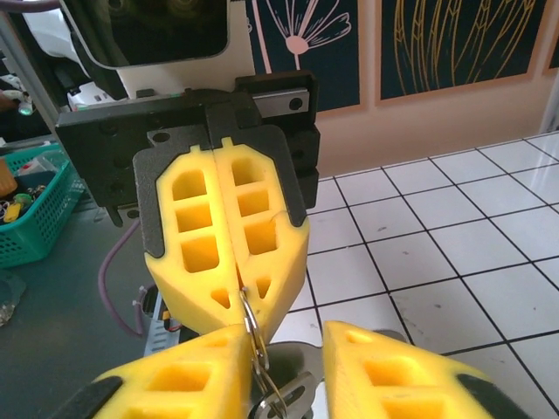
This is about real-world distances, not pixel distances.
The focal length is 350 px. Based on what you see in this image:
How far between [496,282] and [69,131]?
50.3 cm

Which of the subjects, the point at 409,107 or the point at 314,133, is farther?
the point at 409,107

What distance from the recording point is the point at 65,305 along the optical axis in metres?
0.54

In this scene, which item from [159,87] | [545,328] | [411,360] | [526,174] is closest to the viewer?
[411,360]

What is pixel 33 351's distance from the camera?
48.0 centimetres

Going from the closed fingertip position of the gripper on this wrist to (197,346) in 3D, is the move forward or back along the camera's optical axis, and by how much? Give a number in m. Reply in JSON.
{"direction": "back", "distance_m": 0.017}

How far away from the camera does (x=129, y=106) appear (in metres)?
0.12

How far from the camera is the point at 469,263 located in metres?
0.48

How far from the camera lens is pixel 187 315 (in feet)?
0.35

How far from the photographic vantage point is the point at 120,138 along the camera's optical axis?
0.13 metres

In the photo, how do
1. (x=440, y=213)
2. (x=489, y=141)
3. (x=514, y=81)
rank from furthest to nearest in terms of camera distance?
(x=489, y=141) > (x=514, y=81) > (x=440, y=213)

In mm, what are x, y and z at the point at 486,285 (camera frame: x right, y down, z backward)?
(273, 94, -450)

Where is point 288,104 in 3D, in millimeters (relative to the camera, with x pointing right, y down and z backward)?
(4, -46, -147)

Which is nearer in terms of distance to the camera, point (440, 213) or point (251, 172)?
point (251, 172)

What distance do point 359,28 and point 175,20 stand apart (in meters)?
0.61

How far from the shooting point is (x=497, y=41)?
2.165 ft

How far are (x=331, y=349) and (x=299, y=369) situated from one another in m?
0.03

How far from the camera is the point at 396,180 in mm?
665

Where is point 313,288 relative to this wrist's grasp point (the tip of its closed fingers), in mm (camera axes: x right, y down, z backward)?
(46, 73, -399)

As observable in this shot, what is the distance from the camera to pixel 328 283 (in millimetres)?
494

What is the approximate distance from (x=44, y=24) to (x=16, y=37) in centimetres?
7.0

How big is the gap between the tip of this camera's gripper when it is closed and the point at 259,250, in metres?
0.03

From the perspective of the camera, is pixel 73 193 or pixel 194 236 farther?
pixel 73 193

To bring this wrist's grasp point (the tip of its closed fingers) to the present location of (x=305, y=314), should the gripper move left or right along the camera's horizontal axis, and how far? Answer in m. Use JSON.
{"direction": "right", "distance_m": 0.033}

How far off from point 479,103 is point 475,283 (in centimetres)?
45.9

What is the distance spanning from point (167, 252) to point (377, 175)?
0.64m

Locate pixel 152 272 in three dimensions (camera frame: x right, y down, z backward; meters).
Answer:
(-0.037, 0.017, -0.101)
